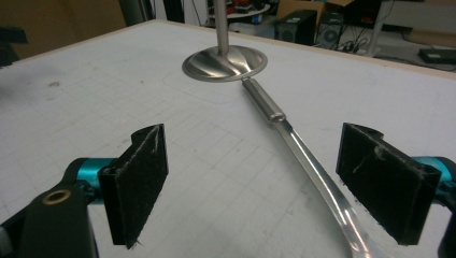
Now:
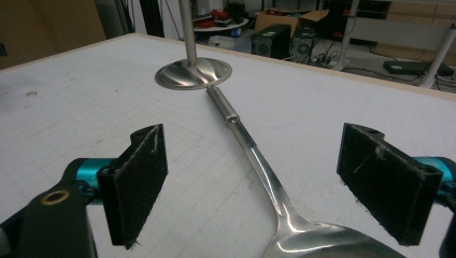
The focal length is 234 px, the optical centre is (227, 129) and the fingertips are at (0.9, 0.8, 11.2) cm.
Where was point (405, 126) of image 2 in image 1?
out of view
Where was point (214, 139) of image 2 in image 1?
[257, 141]
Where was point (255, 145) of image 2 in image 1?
[309, 152]
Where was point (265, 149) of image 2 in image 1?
[320, 157]
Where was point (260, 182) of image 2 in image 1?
[322, 201]
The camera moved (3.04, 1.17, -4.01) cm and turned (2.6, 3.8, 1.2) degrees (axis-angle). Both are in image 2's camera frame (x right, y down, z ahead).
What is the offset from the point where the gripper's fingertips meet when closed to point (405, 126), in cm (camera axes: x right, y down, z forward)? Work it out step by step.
Same point in image 1: out of view, so can't triangulate
Depth ≈ 27.7 cm
Right of the camera ≈ 21.4 cm
Down from the camera ≈ -0.4 cm
From the fingertips = (right, down, depth) - fingertips = (21.4, -0.4, 27.7) - (0.9, 0.8, 11.2) = (20.5, -1.2, 16.5) cm
Would the fingertips close on that exact spot? no
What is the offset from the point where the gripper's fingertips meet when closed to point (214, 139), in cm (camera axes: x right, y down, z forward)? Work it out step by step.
Same point in image 1: (257, 141)
Lens distortion: small
Corrected for the turn = (257, 141) rotated by (-2.6, -3.8, -1.2) degrees = (242, 151)
Shift in x = 242 - 214 = 28 px
Pixels from centre = 242 - 227 = 15 px
Depth = (focal length · move right - pixels from centre · move ahead) / shift = (234 · 3.04 - 15 · (-4.01)) / 28 = (711.36 - (-60.15)) / 28 = 771.51 / 28 = 27.6 cm
Right of the camera = (x - centre x) · depth / focal length = (214 - 227) · 27.6 / 234 = -1.5 cm
Down from the camera = (y - centre y) · depth / focal length = (139 - 129) · 27.6 / 234 = 1.2 cm
From the fingertips = (right, down, depth) - fingertips = (-1.5, 1.2, 27.6) - (0.9, 0.8, 11.2) = (-2.4, 0.4, 16.4) cm
Would the fingertips close on that exact spot? no
